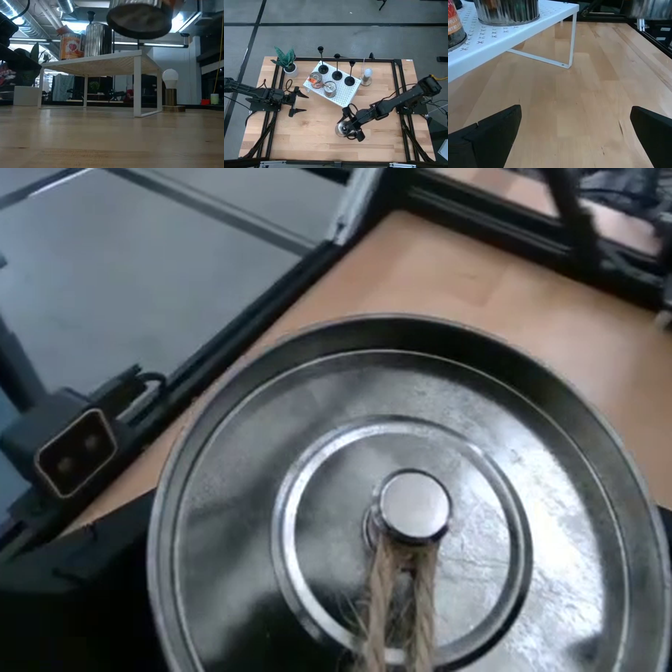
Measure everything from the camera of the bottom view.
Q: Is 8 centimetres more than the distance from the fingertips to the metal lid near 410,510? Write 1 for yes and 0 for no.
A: 1
